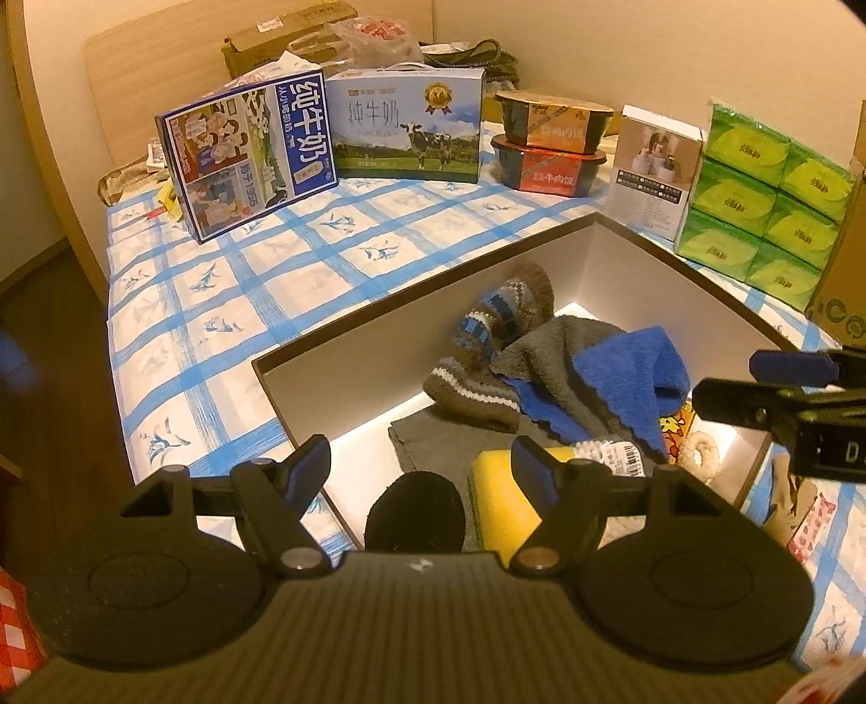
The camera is 11.2 in above the table.
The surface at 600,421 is 1.4 in above the table.
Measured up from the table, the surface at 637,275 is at 3.1 in.
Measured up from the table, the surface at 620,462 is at 1.7 in.
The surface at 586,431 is 1.1 in above the table.
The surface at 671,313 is 2.5 in above the table.
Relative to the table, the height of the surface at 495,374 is 1.2 in.
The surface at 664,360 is 1.4 in above the table.
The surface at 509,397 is 1.1 in above the table.
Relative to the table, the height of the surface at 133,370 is 0.0 in.
